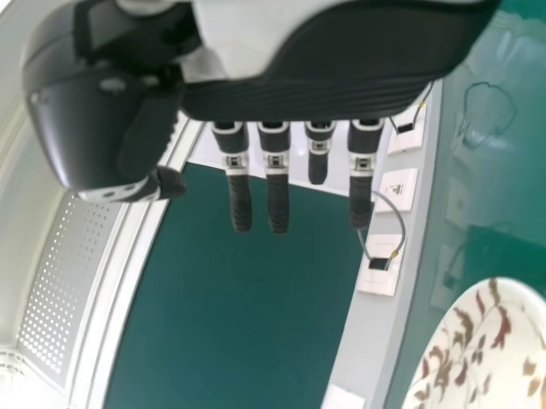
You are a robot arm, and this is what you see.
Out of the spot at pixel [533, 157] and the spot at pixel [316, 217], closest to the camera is the spot at pixel [533, 157].
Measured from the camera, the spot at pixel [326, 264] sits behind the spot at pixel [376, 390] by 19.0 cm.
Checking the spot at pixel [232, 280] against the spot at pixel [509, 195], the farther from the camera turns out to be the spot at pixel [232, 280].
